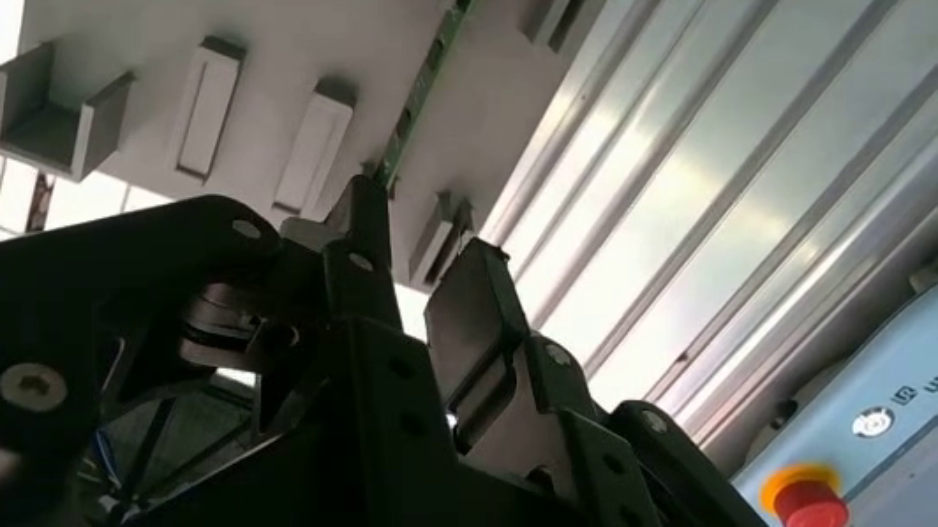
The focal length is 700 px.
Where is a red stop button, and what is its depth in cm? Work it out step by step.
Location: (810, 508)
Endpoints: (784, 524), (837, 495)
Size in pixels = √((837 - 784)² + (524 - 495)²) = 60 px
Real size ≈ 2.7 cm
Depth = focal length · real size / size in pixels = 700 · 2.7 / 60 = 31.5 cm
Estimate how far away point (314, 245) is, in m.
0.127
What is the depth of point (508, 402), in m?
0.122
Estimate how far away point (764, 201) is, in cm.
30.5
